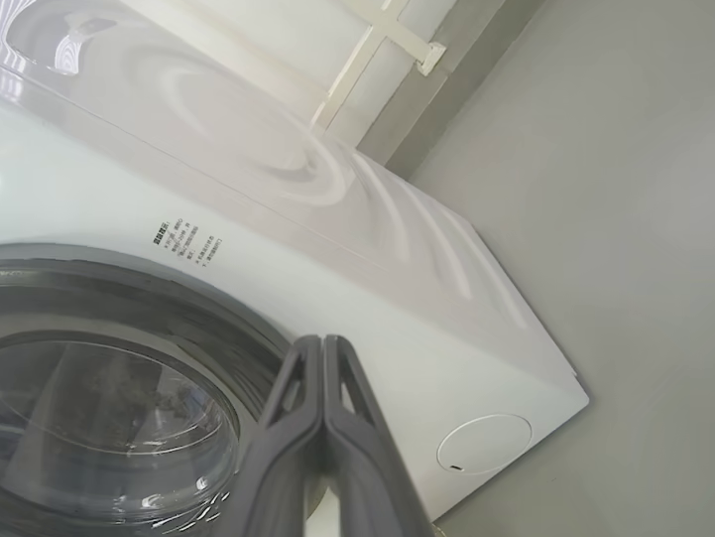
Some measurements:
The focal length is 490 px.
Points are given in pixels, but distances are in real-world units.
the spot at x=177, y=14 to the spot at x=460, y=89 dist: 67.6 centimeters.
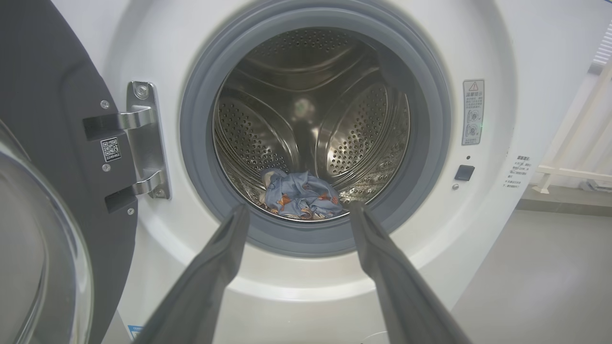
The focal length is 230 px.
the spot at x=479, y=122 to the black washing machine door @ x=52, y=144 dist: 41.9 centimeters.
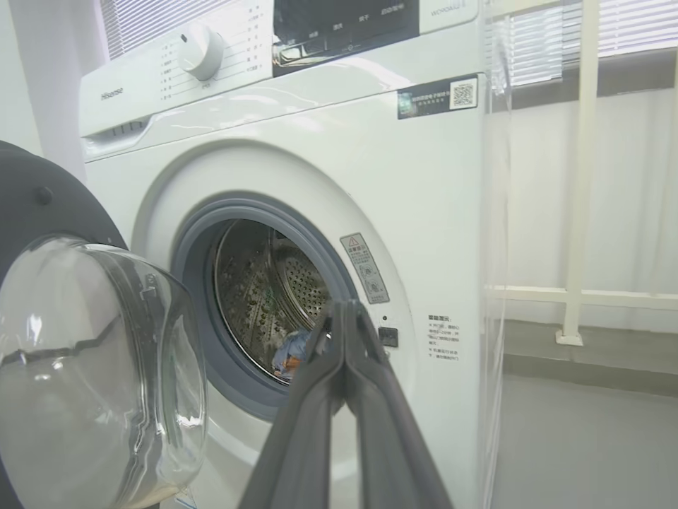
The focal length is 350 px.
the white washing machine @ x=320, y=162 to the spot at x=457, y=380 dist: 25.3 centimeters.
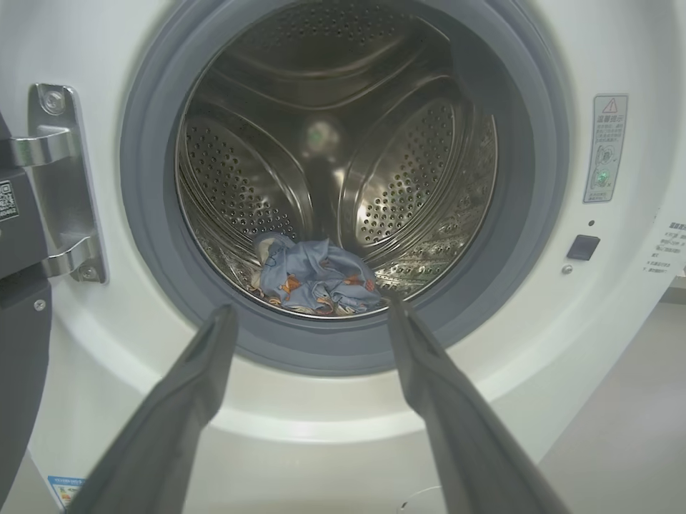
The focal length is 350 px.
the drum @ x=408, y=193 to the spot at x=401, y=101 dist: 14.9 centimeters.
